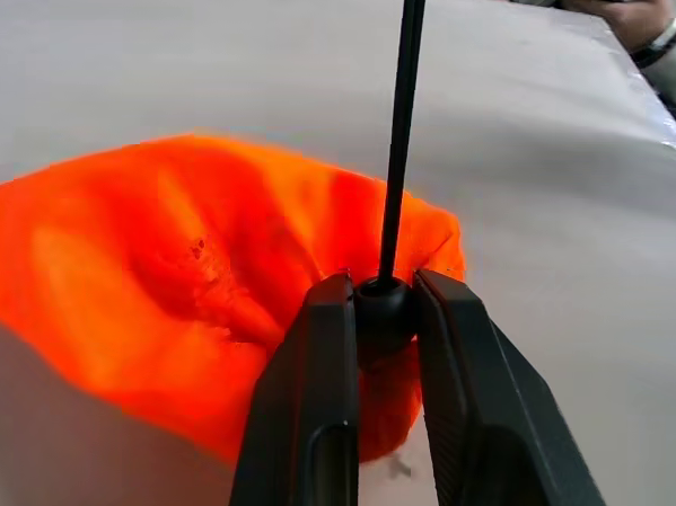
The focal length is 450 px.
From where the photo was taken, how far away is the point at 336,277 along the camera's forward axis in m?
0.09

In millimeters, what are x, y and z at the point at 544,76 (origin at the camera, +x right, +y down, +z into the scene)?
(171, -147, 365)

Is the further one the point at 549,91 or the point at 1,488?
the point at 549,91

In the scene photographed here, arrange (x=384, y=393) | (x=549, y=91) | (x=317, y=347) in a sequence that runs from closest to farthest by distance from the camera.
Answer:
(x=317, y=347) → (x=384, y=393) → (x=549, y=91)

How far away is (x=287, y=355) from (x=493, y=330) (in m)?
0.03

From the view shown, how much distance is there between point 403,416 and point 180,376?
0.167ft

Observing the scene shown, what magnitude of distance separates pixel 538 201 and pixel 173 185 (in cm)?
18.4

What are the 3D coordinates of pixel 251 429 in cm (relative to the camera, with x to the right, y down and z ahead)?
(-1.2, 2.5, 6.2)

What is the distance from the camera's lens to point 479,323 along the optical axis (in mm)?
74

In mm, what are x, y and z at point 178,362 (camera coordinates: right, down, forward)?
(-37, 25, 102)

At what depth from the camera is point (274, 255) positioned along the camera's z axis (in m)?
0.11

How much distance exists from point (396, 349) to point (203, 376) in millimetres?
44

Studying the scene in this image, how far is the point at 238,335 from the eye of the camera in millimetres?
112

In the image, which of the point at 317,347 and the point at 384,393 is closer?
the point at 317,347

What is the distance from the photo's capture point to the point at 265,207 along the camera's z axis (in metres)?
0.12

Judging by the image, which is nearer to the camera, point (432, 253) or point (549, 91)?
point (432, 253)

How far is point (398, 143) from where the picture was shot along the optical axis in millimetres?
90

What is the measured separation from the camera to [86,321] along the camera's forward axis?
103 mm

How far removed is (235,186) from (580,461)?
100 mm

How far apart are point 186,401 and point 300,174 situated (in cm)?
6.6

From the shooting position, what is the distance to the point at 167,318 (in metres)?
0.11

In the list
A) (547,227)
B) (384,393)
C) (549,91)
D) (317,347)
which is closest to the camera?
(317,347)

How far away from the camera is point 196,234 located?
0.382ft
